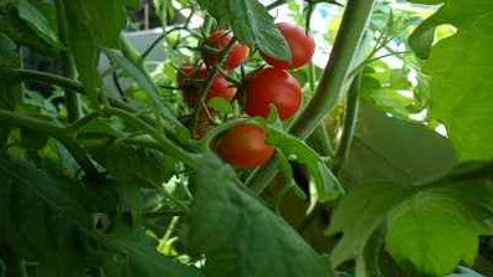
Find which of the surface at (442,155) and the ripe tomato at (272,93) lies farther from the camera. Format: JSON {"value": "surface at (442,155)"}
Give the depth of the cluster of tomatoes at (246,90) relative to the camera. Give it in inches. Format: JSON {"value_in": 23.0}
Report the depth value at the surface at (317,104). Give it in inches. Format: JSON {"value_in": 21.6}
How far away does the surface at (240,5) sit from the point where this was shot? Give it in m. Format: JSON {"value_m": 0.451}
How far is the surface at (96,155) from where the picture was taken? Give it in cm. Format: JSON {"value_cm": 45.9}
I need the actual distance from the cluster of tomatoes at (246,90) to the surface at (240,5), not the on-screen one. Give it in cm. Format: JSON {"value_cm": 13.9}
